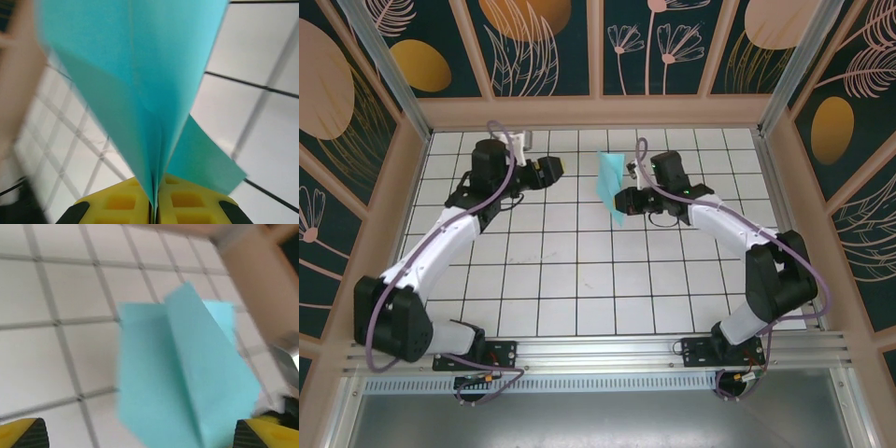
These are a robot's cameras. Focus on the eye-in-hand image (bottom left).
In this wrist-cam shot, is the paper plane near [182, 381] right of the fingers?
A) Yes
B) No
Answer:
A) Yes
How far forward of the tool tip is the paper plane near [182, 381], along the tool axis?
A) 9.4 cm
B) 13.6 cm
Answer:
B) 13.6 cm
